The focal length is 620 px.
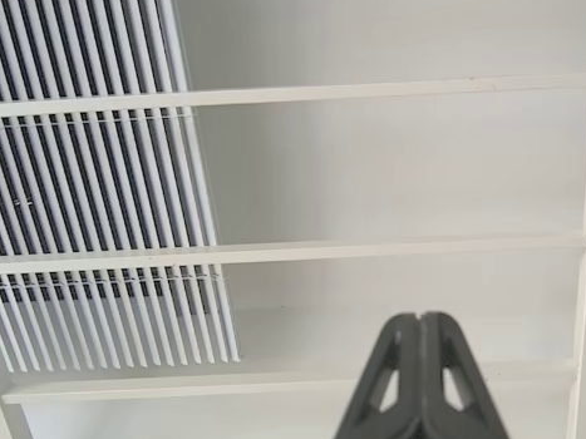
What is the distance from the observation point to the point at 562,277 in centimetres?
97.8

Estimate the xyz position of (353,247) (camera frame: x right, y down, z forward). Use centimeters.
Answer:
(7.9, 3.5, 77.3)

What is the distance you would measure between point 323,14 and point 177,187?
34.2 cm

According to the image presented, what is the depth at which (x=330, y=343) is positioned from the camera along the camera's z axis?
3.447 feet

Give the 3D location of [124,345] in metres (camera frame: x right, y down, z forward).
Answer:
(-0.242, 0.188, 0.949)

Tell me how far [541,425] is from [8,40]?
91.1 centimetres

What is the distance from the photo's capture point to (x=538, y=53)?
2.966 ft

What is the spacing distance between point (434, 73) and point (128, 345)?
0.616m

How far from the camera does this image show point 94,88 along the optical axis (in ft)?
2.705

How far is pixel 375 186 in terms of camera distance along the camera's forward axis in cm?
100.7

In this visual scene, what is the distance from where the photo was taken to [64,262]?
2.848ft

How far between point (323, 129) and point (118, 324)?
0.424 meters

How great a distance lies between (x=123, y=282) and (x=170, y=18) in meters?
0.356

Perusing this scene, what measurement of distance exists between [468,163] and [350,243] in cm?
31.1

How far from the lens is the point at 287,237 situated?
1053mm

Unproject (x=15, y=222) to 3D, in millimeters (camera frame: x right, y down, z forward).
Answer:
(-360, 7, 889)

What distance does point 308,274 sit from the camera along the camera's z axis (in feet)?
3.461

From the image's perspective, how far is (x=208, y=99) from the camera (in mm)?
760
